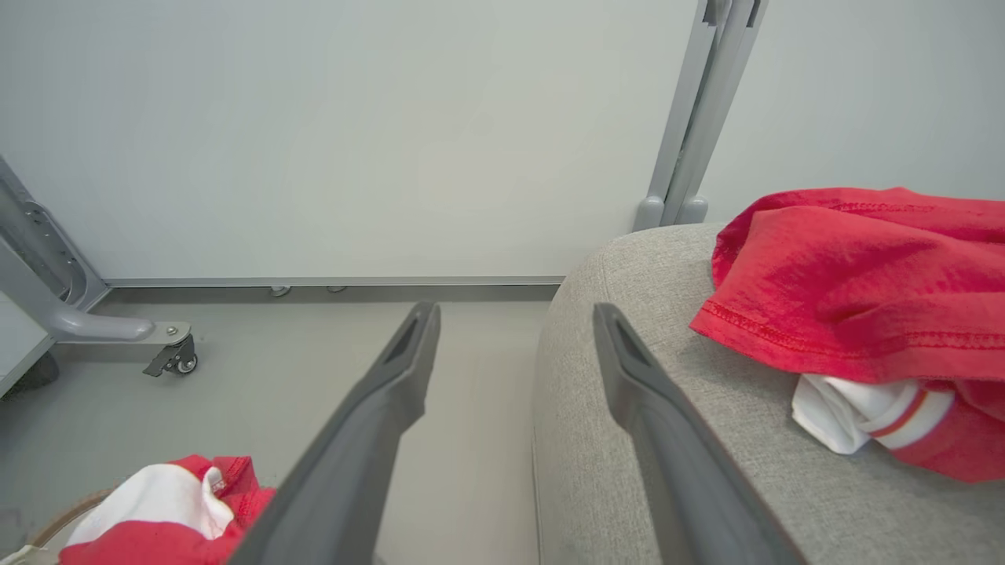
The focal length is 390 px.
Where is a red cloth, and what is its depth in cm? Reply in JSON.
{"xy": [855, 267], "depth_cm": 16.1}
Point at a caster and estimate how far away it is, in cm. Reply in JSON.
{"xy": [176, 360], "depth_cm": 57.4}
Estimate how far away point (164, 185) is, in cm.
54.9
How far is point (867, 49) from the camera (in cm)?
45.6
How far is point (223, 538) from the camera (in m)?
0.202
